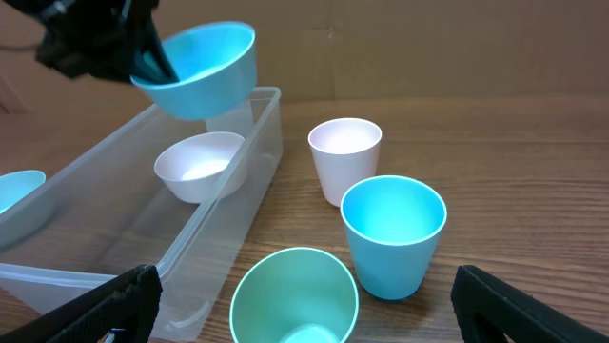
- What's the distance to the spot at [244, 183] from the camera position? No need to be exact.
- 12 inches
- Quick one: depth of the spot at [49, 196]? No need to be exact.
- 12 inches
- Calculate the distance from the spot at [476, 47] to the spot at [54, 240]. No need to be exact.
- 25 inches
